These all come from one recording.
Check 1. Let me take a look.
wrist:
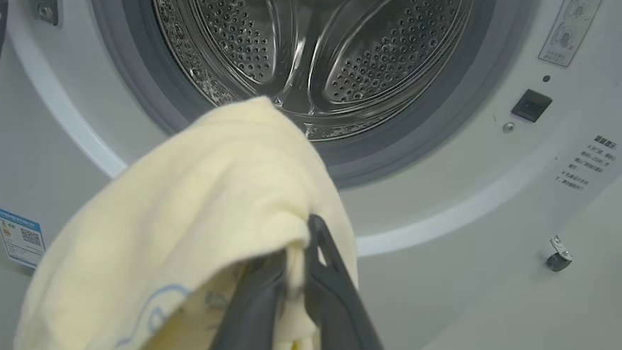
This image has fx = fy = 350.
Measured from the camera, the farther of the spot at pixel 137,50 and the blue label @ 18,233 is the blue label @ 18,233.
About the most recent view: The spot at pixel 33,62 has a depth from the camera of 281 mm.
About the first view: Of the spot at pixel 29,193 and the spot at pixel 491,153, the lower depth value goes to the spot at pixel 491,153.
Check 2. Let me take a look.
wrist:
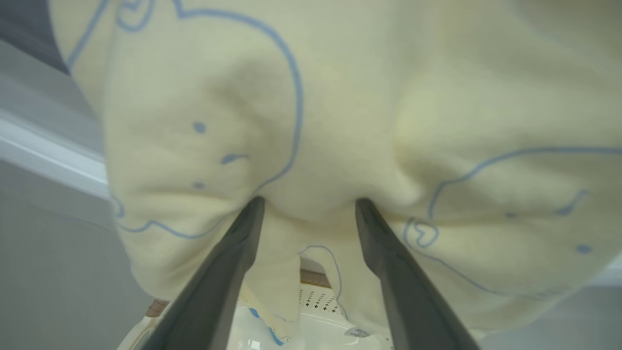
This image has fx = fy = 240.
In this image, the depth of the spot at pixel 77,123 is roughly 107 mm.
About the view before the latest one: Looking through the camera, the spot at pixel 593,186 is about 299 mm away.
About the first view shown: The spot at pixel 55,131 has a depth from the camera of 310 mm.
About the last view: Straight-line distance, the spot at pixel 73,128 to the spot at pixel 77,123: 4 mm.
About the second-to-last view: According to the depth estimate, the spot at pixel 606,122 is 265 mm from the camera.
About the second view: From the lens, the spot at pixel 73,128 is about 108 mm away.
